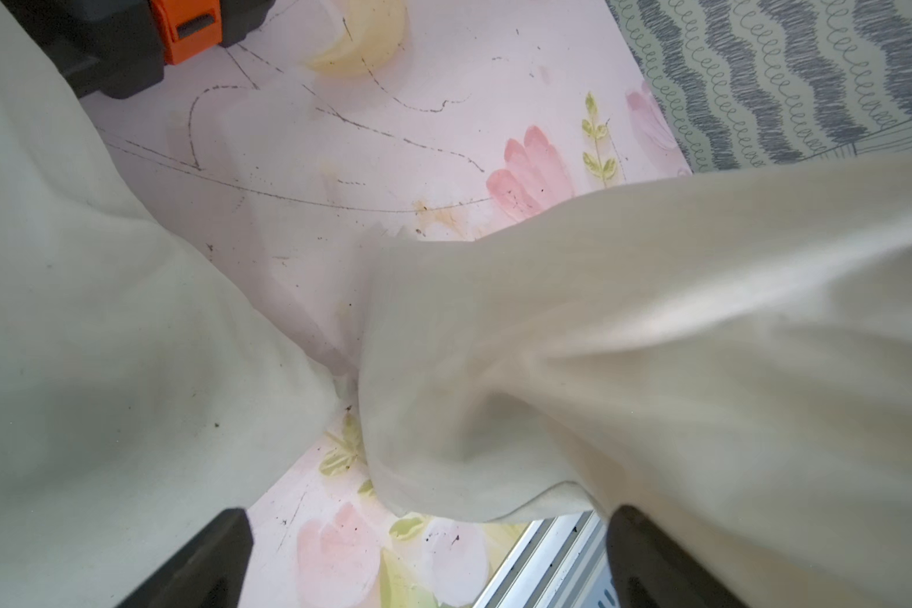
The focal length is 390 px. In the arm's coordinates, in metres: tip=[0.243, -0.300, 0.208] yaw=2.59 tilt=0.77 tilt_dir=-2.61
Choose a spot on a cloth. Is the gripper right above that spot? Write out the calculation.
Cloth: at (96, 402)
Going straight down, the gripper lands at: (312, 441)
Gap right in the picture: about -0.091 m
Gap up in the picture: about 0.028 m
Picture right, in the arm's axes = (cos(yaw), sin(yaw)) = (cos(2.59), sin(2.59)) = (-0.852, 0.524)
Picture up, in the arm's axes = (-sin(yaw), cos(yaw)) = (-0.524, -0.852)
Move = gap right * picture right + gap up * picture up = -0.091 * (-0.852, 0.524) + 0.028 * (-0.524, -0.852) = (0.063, -0.072) m
Goal = tip + move = (0.243, -0.300) + (0.063, -0.072) = (0.306, -0.372) m
Length of the move = sqrt(0.063^2 + (-0.072)^2) = 0.096 m
Lined up (within 0.02 m)? 0.096 >= 0.02, so no
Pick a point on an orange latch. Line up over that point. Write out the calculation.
Orange latch: at (185, 9)
Going straight down, the gripper lands at: (312, 441)
Gap right in the picture: about -0.088 m
Gap up in the picture: about 0.225 m
Picture right, in the arm's axes = (cos(yaw), sin(yaw)) = (cos(2.59), sin(2.59)) = (-0.852, 0.524)
Picture up, in the arm's axes = (-sin(yaw), cos(yaw)) = (-0.524, -0.852)
Move = gap right * picture right + gap up * picture up = -0.088 * (-0.852, 0.524) + 0.225 * (-0.524, -0.852) = (-0.043, -0.238) m
Goal = tip + move = (0.243, -0.300) + (-0.043, -0.238) = (0.200, -0.538) m
Length of the move = sqrt((-0.043)^2 + (-0.238)^2) = 0.242 m
Lined up to begin with (within 0.02 m)? 0.242 >= 0.02, so no
